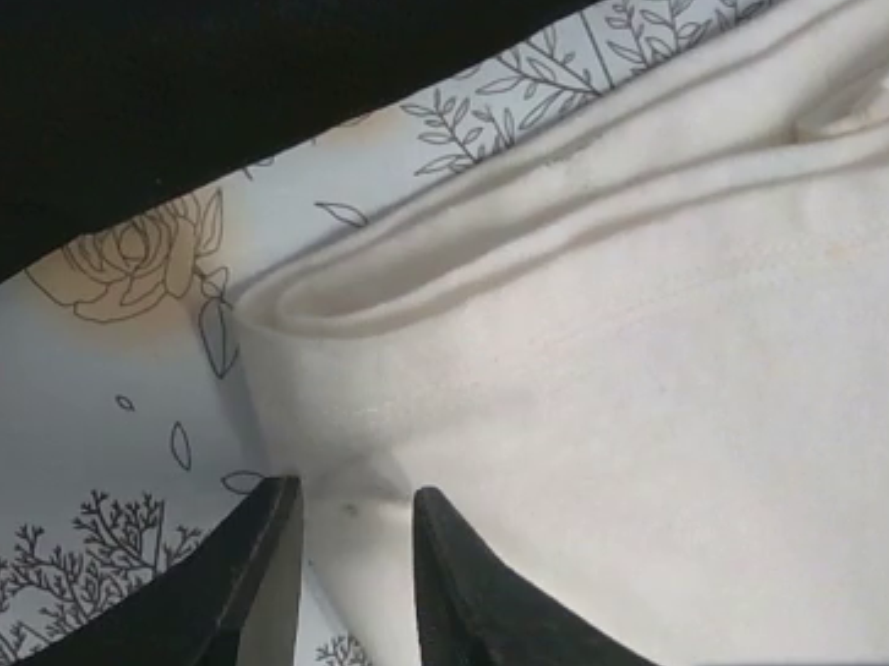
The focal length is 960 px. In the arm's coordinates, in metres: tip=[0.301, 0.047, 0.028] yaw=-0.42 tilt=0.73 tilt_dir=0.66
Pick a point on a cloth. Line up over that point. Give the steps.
Cloth: pixel (407, 339)
Going straight down, the gripper lands at: (330, 490)
Gap right in the picture ≈ 0.011 m
Gap up in the picture ≈ 0.025 m
Picture right, in the arm's axes = (cos(yaw), sin(yaw)) = (cos(-0.42), sin(-0.42)) = (0.913, -0.408)
Picture up, in the arm's axes = (-sin(yaw), cos(yaw)) = (0.408, 0.913)
Move = gap right × picture right + gap up × picture up = 0.011 × (0.913, -0.408) + 0.025 × (0.408, 0.913) = (0.020, 0.018) m
New position = tip + move = (0.301, 0.047) + (0.020, 0.018) = (0.321, 0.065) m
Length of the move = √(0.020² + 0.018²) = 0.027 m
Lined up to begin with (within 0.02 m)? 0.027 ≥ 0.02, so no
